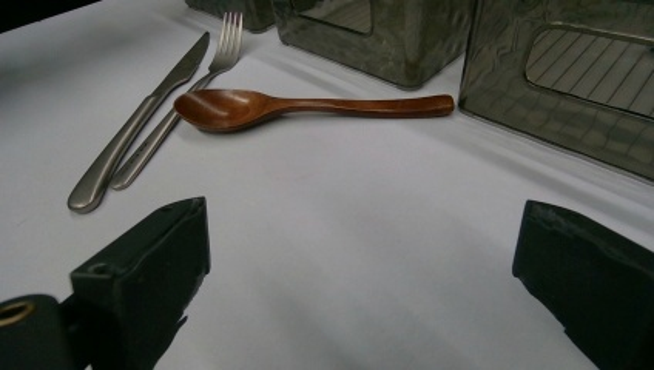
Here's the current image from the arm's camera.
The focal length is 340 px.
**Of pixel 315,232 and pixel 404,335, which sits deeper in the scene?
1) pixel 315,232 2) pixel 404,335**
1)

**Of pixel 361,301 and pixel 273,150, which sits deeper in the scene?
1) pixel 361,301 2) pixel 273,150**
2)

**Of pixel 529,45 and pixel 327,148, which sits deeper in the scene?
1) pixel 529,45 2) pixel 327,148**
2)

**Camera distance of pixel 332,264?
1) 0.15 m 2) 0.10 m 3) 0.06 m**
1)

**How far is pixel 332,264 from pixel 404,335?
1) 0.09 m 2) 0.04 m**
2)

